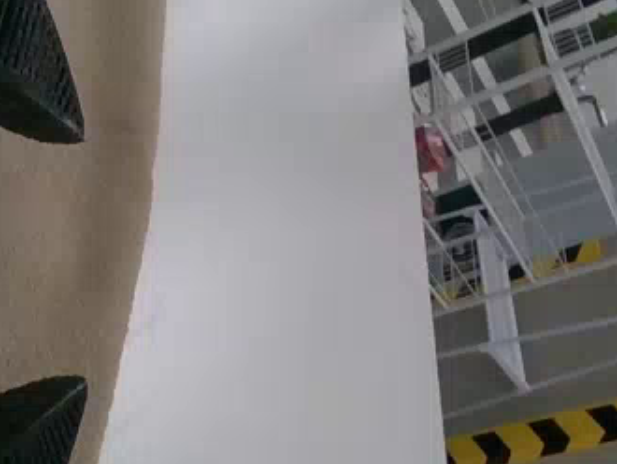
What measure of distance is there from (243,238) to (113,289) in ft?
0.515

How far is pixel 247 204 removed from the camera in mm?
471

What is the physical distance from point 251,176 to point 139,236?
0.170 m

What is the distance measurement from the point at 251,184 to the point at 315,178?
10.0 cm

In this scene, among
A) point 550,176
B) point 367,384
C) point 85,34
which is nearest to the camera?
point 85,34

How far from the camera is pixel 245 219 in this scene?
1.515ft

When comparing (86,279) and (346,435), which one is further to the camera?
(346,435)

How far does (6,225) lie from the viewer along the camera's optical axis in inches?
10.90

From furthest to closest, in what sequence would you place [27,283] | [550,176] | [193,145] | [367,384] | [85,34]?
[550,176] > [367,384] > [193,145] > [85,34] > [27,283]

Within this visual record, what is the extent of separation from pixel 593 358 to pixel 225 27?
6.715ft

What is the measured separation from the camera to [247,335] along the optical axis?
417 millimetres

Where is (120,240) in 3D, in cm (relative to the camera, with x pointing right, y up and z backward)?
(-7.9, -0.4, -31.6)

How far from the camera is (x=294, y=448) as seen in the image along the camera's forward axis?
1.367 ft

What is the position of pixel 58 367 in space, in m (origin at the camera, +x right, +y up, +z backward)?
(-0.091, -0.050, -0.271)

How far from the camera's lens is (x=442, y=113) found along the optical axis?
1.636 meters

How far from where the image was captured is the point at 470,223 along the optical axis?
251.2 cm

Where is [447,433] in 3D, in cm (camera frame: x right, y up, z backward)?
(46.3, -67.1, -241.0)

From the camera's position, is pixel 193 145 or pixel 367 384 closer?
pixel 193 145

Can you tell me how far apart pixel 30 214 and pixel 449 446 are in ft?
7.497

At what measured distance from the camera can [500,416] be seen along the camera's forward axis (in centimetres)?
233.7

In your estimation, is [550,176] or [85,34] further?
[550,176]

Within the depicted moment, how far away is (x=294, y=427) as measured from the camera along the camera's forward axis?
0.425 m

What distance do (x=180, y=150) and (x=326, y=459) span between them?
20.2cm
